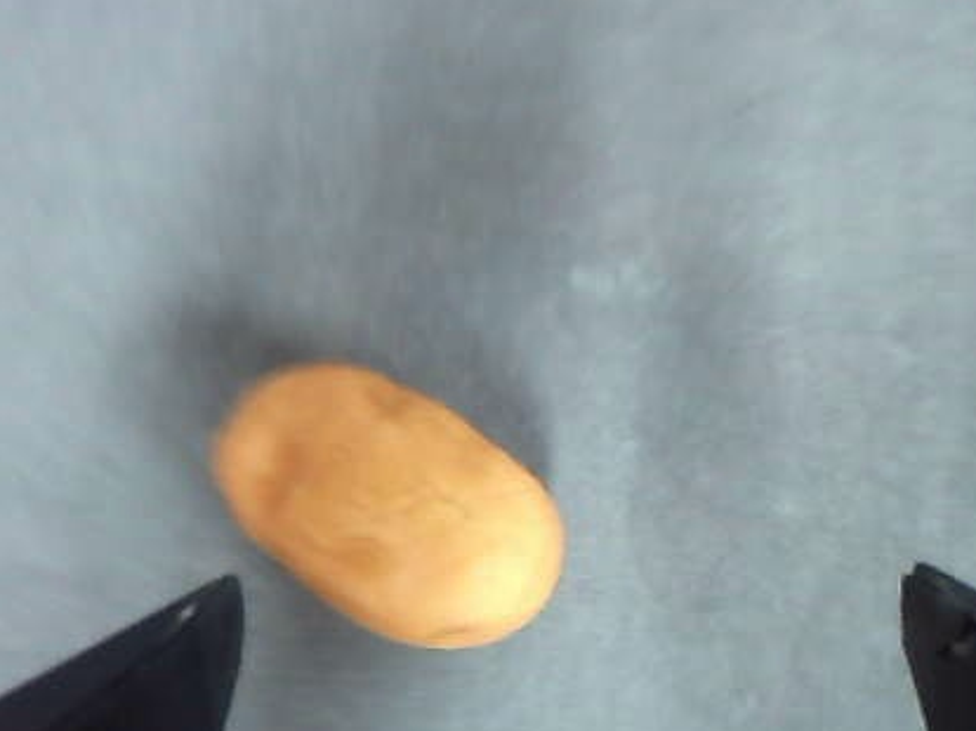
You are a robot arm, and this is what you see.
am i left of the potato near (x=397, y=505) Nope.
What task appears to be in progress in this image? A gripper appears to be positioned to pick up an object from a surface.
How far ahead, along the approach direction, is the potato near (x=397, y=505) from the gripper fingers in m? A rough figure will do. About 0.12 m.
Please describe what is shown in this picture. The picture shows a rounded, oblong, yellow-orange object resembling a potato on a plain grey surface, with the dark tips of a gripper visible at the lower left and lower right edges.
